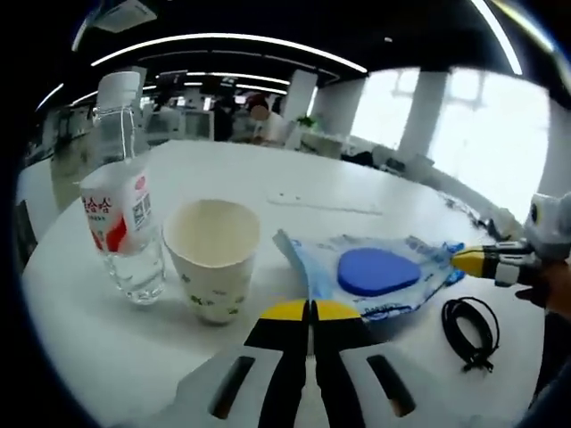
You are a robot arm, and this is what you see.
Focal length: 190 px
<question>How far does the spot at [404, 135] lie from the point of view of this shot?</question>
<answer>About 2657 millimeters.</answer>
<question>i need the depth for the paper cup at [212, 257]</question>
<answer>About 148 millimeters.</answer>
<question>Please report the distance between the lens and the spot at [271, 118].</question>
<answer>About 1953 millimeters.</answer>
<question>Which one is closer to the lens, the spot at [161, 295] or the spot at [363, 103], in this image?</question>
<answer>The spot at [161, 295].</answer>
<question>Say which is more distant from the camera: the spot at [417, 355] or the spot at [154, 210].</question>
<answer>The spot at [154, 210].</answer>
<question>Tell me the distance from the viewpoint to the spot at [171, 201].</question>
<answer>About 262 millimeters.</answer>
<question>What is the true 3D distance from the spot at [161, 295] to the paper cup at [212, 257]?</question>
<answer>About 67 millimeters.</answer>
